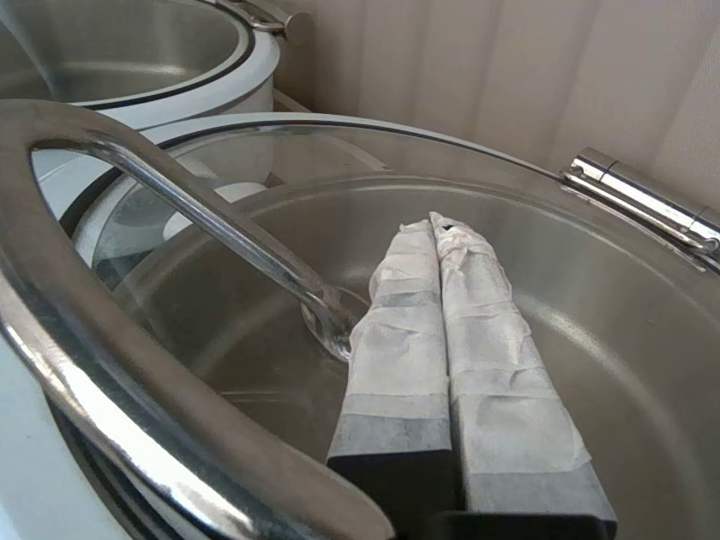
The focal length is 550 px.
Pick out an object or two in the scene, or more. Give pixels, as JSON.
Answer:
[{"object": "glass", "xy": [611, 339]}]

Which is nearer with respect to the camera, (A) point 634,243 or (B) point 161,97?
(A) point 634,243

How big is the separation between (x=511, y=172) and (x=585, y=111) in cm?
7.6

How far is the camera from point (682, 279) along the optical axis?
0.970 ft

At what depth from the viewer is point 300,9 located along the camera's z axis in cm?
53.0

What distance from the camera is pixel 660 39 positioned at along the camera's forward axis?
325 mm

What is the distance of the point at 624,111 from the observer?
35.9 cm

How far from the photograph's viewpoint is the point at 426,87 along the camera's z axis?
1.589 feet

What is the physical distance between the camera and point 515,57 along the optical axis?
15.96 inches

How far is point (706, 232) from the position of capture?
311 mm

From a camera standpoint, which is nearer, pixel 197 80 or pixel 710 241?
pixel 710 241

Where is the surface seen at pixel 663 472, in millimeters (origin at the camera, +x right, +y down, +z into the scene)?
(144, 96, 252)

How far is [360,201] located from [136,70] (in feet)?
1.218

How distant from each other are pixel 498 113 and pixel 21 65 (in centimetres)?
46.0

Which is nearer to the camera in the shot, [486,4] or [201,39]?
[486,4]

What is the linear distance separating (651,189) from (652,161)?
36mm

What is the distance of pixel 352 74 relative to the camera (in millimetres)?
548

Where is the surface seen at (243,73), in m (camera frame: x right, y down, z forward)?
(-0.090, -0.152, 0.429)
